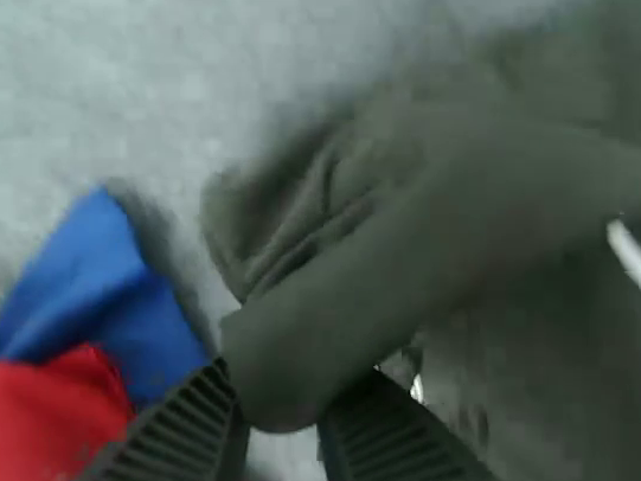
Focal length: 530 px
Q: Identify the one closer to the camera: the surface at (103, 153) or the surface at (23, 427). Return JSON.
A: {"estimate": "surface at (23, 427)"}
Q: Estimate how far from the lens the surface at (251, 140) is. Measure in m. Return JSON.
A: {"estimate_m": 0.199}
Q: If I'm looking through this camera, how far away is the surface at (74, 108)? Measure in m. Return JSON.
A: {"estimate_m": 0.209}
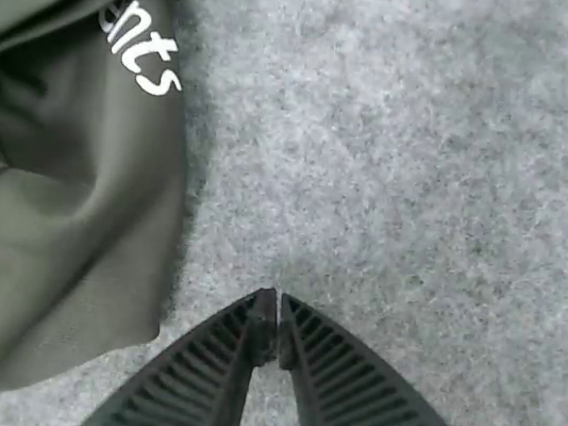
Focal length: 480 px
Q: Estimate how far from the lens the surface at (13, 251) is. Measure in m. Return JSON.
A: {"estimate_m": 0.117}
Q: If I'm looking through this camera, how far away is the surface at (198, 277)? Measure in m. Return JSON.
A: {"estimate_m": 0.140}
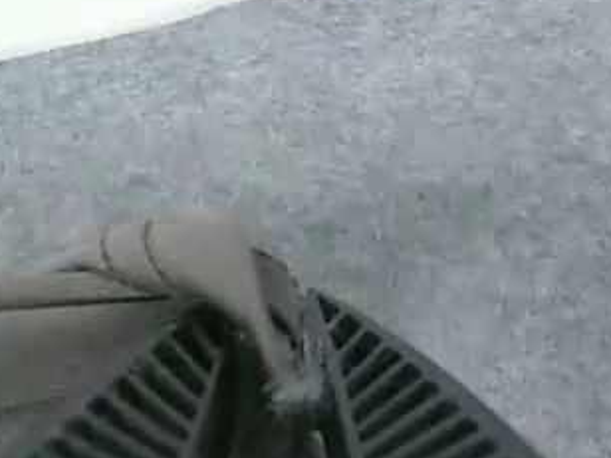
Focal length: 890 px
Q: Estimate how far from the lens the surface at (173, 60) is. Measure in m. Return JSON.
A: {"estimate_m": 0.478}
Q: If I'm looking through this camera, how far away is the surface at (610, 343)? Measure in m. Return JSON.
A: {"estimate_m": 0.387}
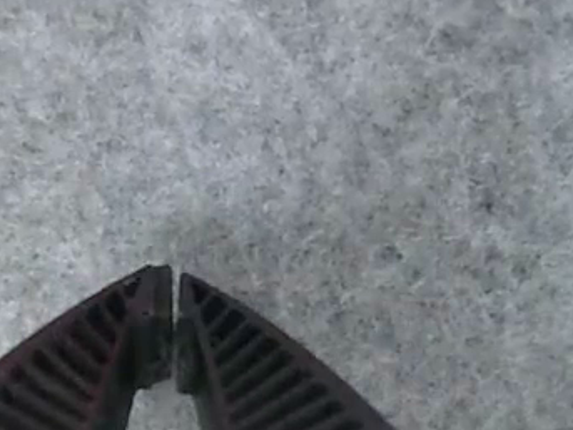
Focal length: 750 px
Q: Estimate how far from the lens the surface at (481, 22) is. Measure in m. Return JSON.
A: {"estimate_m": 0.146}
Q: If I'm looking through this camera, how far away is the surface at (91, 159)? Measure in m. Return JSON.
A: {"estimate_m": 0.138}
